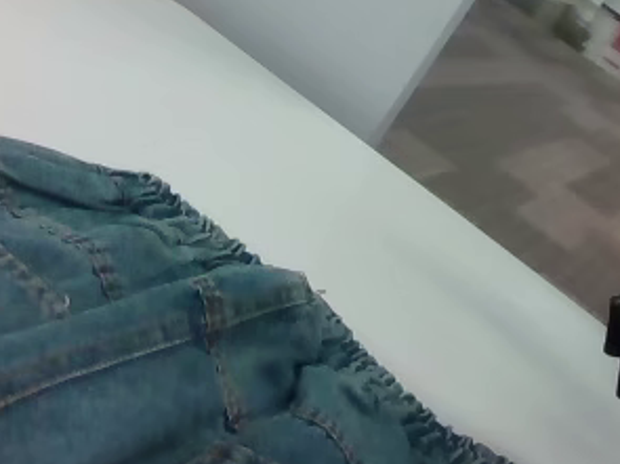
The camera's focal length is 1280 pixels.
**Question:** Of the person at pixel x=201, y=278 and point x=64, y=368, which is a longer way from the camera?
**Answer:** no person in this image

**Question:** I'm trying to figure out if the waistband at pixel x=364, y=412 or point x=43, y=74 is closer to the camera. Which?
**Answer:** waistband at pixel x=364, y=412

**Question:** What's the camera's distance to point x=539, y=255 in centimetres? Digits only.
**Answer:** 289.4

**Question:** depth of point x=267, y=402
Use centimetres. Digits only.
**Answer:** 47.5

